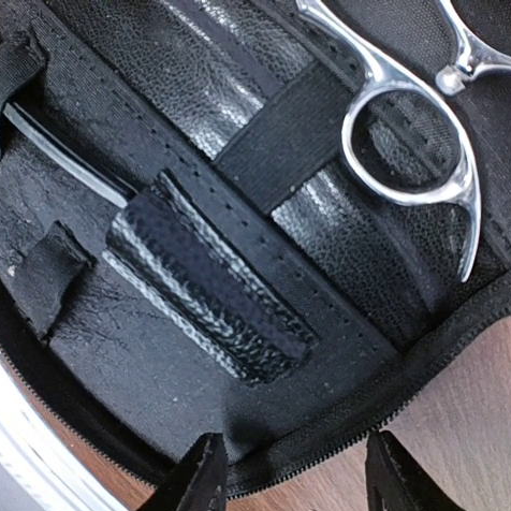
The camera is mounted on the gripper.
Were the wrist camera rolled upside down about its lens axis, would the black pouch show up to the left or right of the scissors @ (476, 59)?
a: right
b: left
a
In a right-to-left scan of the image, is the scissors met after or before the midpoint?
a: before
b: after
a
